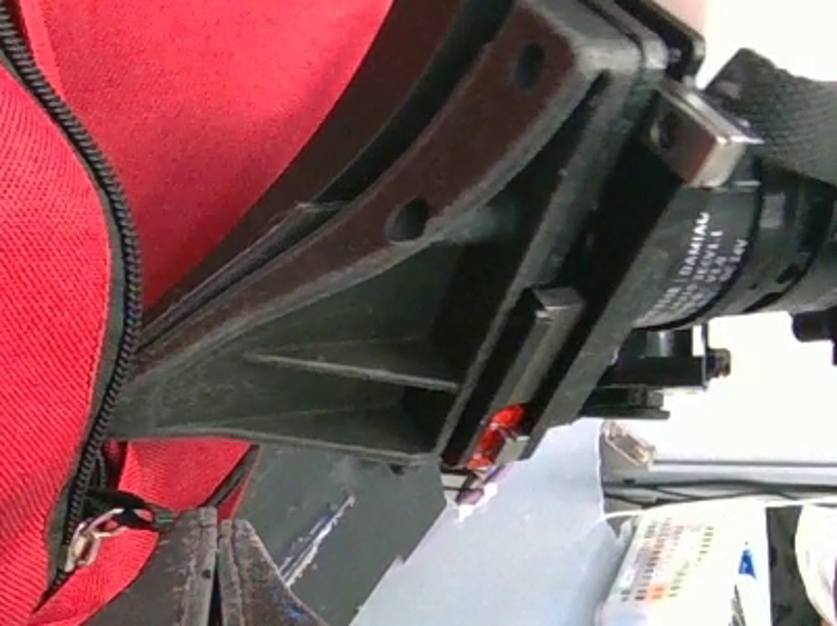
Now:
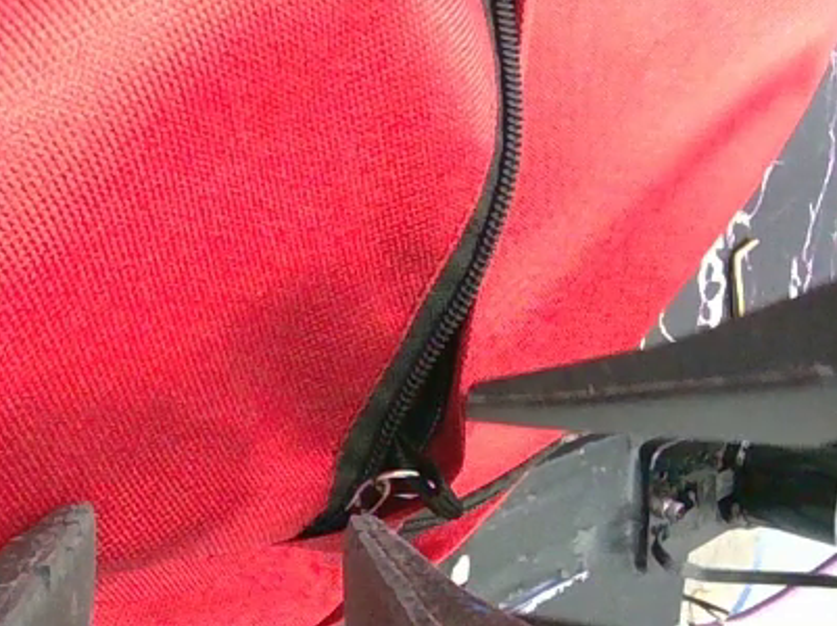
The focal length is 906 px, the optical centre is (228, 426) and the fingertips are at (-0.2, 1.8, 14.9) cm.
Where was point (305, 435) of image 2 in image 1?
[11, 531]
